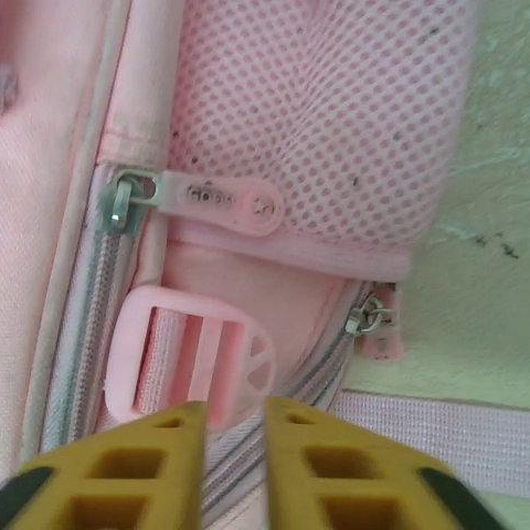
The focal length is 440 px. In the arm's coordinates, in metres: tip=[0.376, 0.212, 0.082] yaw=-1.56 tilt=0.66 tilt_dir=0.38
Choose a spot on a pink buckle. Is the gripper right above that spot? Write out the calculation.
Pink buckle: pixel (186, 364)
Where the gripper would land: (247, 411)
Offset right in the image ≈ -0.013 m
Offset up in the image ≈ 0.010 m
Image right, in the arm's axes = (cos(yaw), sin(yaw)) = (cos(-1.56), sin(-1.56)) = (0.011, -1.000)
Image up, in the arm's axes = (-sin(yaw), cos(yaw)) = (1.000, 0.011)
Move = offset right × image right + offset up × image up = -0.013 × (0.011, -1.000) + 0.010 × (1.000, 0.011) = (0.010, 0.013) m
Target = tip + move = (0.376, 0.212) + (0.010, 0.013) = (0.386, 0.225) m
Distance to move = √(0.010² + 0.013²) = 0.016 m
Lined up (within 0.02 m)? 0.016 < 0.02, so yes
